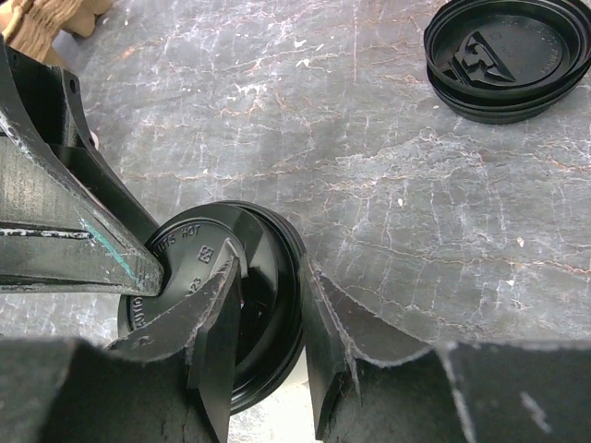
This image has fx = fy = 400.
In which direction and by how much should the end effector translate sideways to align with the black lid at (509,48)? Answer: 149 millimeters right
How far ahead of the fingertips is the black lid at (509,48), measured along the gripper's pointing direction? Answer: around 162 millimeters
